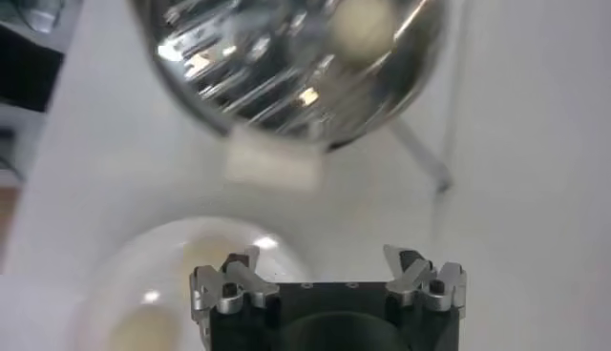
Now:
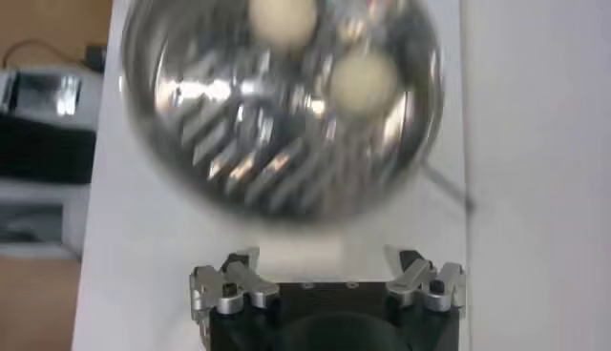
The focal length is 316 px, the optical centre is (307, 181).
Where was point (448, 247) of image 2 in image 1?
[414, 223]
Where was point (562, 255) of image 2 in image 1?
[517, 251]
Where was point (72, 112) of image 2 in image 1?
[47, 32]
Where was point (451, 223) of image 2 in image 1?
[421, 201]
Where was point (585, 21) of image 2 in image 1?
[574, 40]
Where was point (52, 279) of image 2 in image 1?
out of view
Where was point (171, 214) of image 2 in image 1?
[141, 133]
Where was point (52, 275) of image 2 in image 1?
out of view
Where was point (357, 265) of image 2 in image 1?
[324, 224]
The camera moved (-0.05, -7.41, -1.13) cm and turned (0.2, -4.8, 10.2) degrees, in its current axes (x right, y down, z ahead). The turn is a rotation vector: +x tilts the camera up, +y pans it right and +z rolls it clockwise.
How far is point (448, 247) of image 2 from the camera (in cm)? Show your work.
Same point in image 1: (414, 223)
Lens distortion: small
With the camera's turn undone = (414, 223) rotated by (-0.2, 4.8, -10.2) degrees = (450, 203)
Shift in y = 203 - 247 = -44 px
Pixels from centre = 203 - 181 = 22 px
Depth = (focal length × move down - pixels from centre × move ahead) / shift = (316 × (-7.41) - 22 × (-1.13)) / (-44) = (-2341.56 - (-24.86)) / (-44) = -2316.7 / (-44) = 52.7 cm
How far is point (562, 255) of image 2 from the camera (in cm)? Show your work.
Same point in image 1: (517, 251)
Lens distortion: small
With the camera's turn undone = (517, 251) rotated by (-0.2, 4.8, -10.2) degrees = (568, 213)
Shift in y = 213 - 255 = -42 px
Pixels from centre = 213 - 181 = 32 px
Depth = (focal length × move down - pixels from centre × move ahead) / shift = (316 × (-7.41) - 32 × (-1.13)) / (-42) = (-2341.56 - (-36.16)) / (-42) = -2305.4 / (-42) = 54.9 cm
